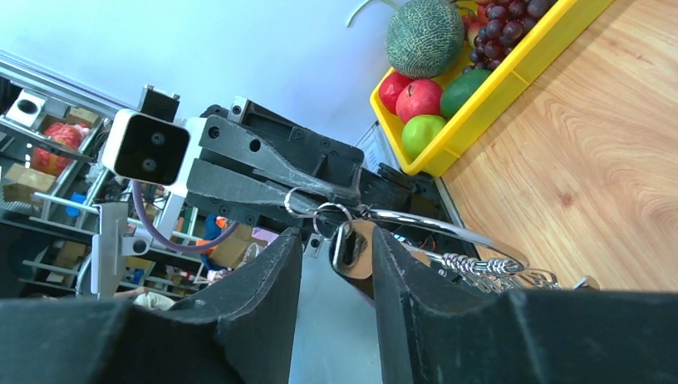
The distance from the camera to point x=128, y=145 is twenty-two centimetres.
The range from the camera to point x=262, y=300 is eight centimetres.
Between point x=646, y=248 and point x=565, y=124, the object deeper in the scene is point x=565, y=124.
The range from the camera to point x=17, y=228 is three hundred sixty centimetres.
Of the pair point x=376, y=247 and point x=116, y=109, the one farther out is point x=116, y=109.
